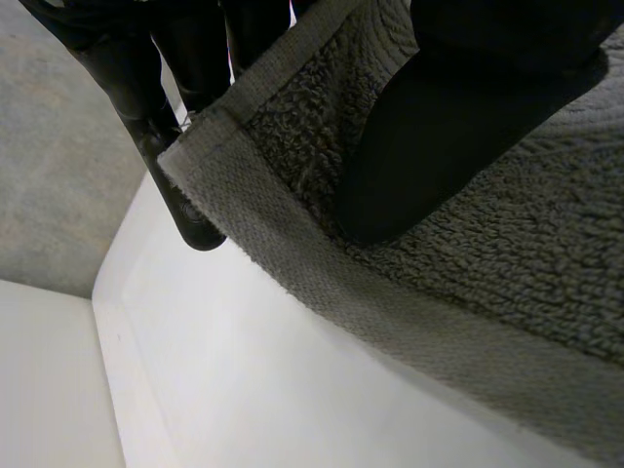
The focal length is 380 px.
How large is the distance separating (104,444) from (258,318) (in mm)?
214

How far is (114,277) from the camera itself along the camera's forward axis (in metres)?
0.524

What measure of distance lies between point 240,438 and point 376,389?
0.340 ft

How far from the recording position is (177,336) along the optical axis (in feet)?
1.059

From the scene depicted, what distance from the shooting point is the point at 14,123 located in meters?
0.488

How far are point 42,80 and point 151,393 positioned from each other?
430mm

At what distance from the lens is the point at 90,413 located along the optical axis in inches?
14.07

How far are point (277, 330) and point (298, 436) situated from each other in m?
0.060

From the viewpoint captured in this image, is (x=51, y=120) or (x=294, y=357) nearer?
(x=294, y=357)

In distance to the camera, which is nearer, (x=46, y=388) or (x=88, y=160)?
(x=46, y=388)

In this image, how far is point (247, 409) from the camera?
0.737 ft

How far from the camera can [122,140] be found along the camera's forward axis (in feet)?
1.837

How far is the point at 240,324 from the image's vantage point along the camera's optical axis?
0.849 feet

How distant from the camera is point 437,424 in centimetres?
13.9

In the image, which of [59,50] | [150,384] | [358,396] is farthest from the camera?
[59,50]

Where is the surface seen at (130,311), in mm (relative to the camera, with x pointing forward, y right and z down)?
(430, -206, 84)

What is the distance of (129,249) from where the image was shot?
514 millimetres

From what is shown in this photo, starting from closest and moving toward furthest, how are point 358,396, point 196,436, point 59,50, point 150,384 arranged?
1. point 358,396
2. point 196,436
3. point 150,384
4. point 59,50

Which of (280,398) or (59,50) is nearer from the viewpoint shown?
(280,398)

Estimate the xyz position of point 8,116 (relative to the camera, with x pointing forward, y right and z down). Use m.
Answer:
(0.483, -0.388, -0.154)

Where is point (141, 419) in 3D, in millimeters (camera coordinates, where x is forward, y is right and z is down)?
(323, -145, 155)

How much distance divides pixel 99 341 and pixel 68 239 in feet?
0.584

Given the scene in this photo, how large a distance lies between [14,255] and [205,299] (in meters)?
0.404
